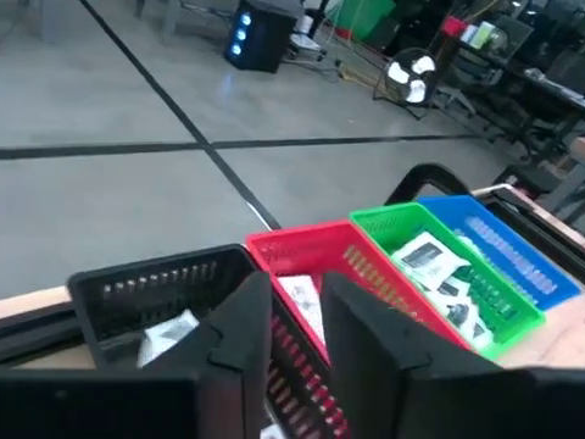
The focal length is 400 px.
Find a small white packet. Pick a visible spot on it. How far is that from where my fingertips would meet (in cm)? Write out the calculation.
Where the fingertips would meet: at (298, 292), depth: about 11.0 cm
Small white packet: at (166, 333), depth: about 24.8 cm
Ahead = object depth - fingertip depth = 24.8 - 11.0 = 13.8 cm
Right of the fingertips: about -7.0 cm
Down from the fingertips: about 5.0 cm
Total distance = sqrt(ahead^2 + right^2 + down^2) = sqrt(13.8^2 + (-7.0)^2 + 5.0^2) = 16.3 cm
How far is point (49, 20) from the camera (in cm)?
271.0
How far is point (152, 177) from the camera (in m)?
1.84
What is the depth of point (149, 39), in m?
3.23
